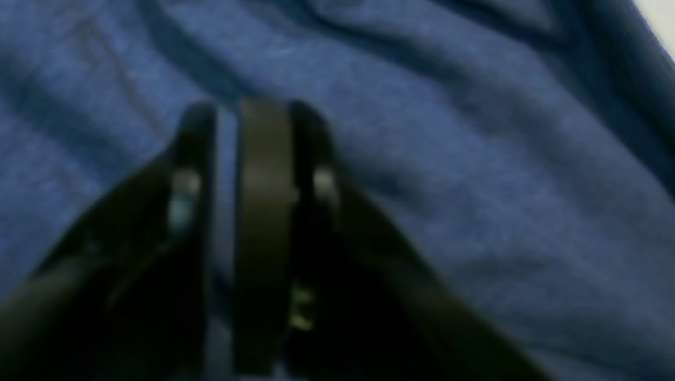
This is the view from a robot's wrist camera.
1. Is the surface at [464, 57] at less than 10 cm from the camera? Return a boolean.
false
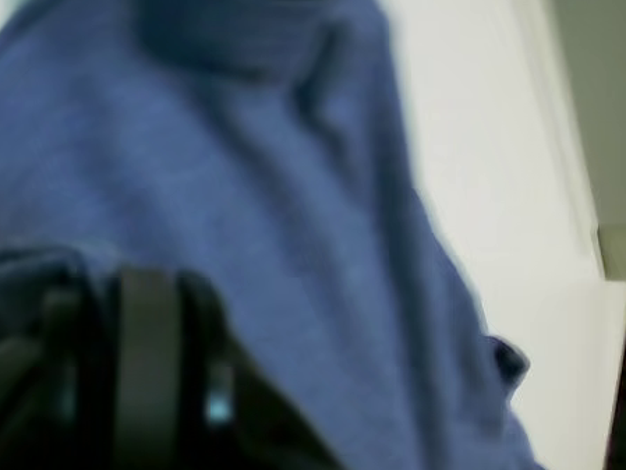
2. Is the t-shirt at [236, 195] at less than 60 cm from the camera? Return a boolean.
true
